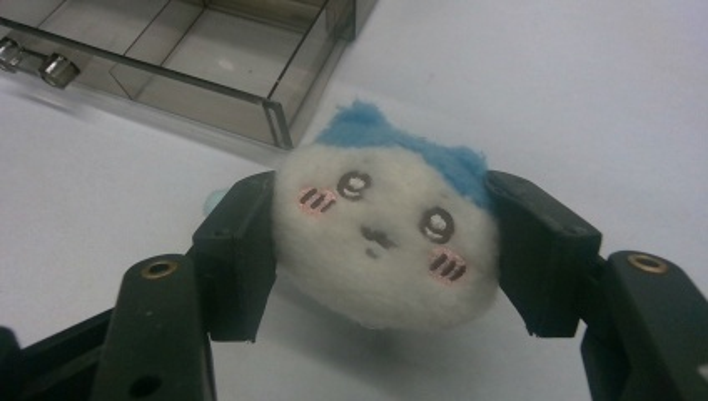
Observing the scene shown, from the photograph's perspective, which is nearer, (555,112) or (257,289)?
(257,289)

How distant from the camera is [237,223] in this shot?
6.9 centimetres

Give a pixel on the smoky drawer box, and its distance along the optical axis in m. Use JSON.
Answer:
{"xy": [191, 57], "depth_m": 0.171}

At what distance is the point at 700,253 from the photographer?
0.134m

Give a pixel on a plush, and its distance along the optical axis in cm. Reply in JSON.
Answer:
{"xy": [384, 239], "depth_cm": 7.0}

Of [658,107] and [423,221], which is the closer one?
[423,221]

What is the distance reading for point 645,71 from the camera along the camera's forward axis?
176 mm

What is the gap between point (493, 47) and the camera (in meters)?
0.182

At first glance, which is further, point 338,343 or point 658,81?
point 658,81

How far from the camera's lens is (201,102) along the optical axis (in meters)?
0.140

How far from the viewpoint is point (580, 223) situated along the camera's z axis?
0.228 feet

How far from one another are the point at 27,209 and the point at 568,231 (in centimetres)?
18.0

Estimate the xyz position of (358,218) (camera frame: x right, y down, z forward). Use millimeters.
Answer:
(1, 3, 71)

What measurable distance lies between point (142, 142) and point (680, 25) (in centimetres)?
27.3

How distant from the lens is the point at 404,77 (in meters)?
0.171

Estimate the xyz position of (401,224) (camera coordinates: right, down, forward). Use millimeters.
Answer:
(9, 4, 70)

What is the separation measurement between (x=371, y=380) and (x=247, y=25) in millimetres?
169

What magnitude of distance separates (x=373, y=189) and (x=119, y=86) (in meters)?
0.138

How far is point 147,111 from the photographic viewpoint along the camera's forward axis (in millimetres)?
160
